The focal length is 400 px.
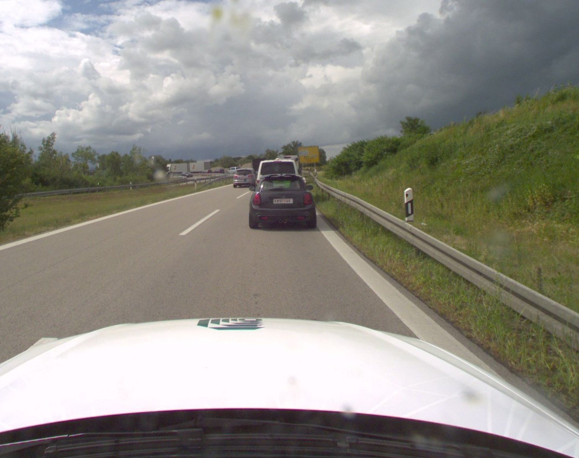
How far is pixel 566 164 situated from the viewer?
521 inches

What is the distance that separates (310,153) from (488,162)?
62401 mm

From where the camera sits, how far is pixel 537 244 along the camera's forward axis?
7.98 meters

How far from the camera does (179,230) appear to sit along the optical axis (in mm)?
9932

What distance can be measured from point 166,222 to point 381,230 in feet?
20.1

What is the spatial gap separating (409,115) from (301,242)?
6087 cm

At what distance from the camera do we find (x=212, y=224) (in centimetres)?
1110

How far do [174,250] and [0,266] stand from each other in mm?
2982

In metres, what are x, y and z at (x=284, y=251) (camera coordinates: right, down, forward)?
(-0.15, 0.40, 7.66)

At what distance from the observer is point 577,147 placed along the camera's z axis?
13834mm

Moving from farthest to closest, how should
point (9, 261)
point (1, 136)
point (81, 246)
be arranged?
point (1, 136) → point (81, 246) → point (9, 261)

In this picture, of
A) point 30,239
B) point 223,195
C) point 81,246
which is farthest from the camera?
point 223,195

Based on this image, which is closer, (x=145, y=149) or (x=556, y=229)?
(x=556, y=229)

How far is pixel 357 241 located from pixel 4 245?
7498mm

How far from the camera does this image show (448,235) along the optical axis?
30.6 ft

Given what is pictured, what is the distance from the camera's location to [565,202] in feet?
38.5

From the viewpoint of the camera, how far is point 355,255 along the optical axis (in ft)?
24.0

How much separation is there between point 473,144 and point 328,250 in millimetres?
16872

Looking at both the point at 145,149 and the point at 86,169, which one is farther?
the point at 145,149

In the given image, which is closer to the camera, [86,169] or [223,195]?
[223,195]

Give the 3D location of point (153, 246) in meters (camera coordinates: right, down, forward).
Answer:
(-2.76, 0.37, 7.78)

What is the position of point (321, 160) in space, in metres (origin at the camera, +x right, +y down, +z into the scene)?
(5.74, -13.29, 78.79)

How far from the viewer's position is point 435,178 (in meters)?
20.2
